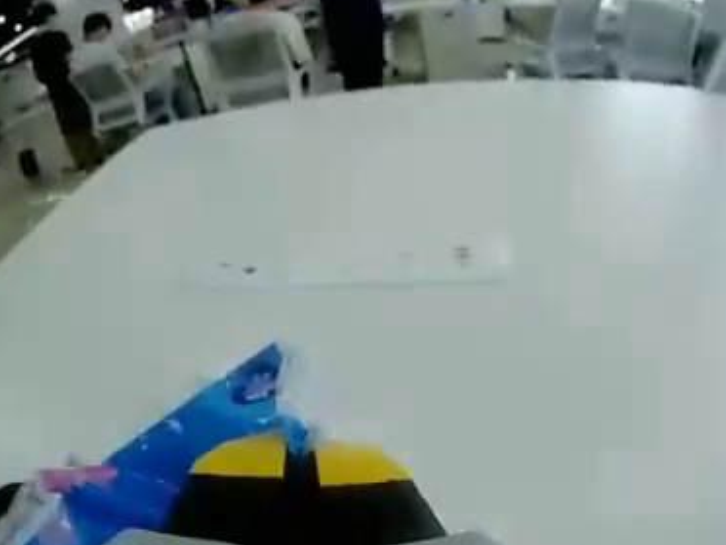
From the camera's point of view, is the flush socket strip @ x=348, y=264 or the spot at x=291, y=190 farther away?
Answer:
spot at x=291, y=190
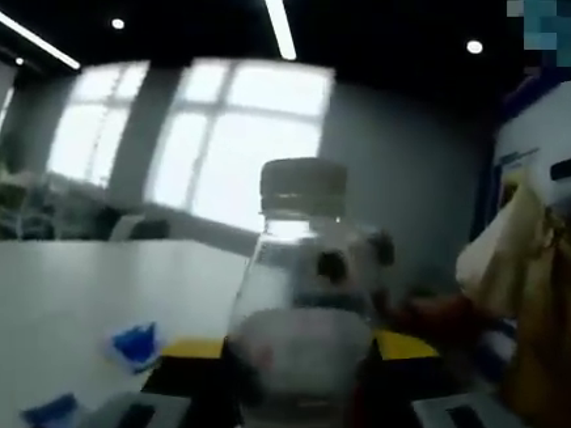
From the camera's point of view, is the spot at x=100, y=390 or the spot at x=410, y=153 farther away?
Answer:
spot at x=410, y=153
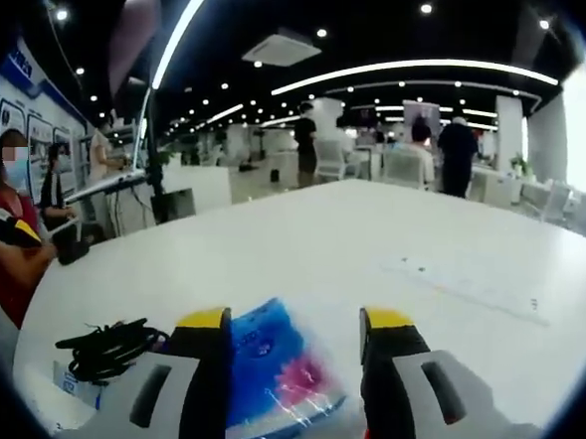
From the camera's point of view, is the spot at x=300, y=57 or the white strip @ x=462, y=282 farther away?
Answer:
spot at x=300, y=57
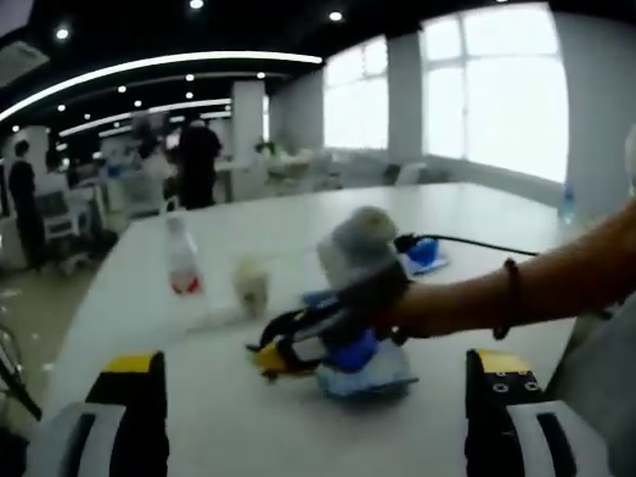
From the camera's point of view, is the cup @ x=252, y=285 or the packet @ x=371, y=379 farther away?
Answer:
cup
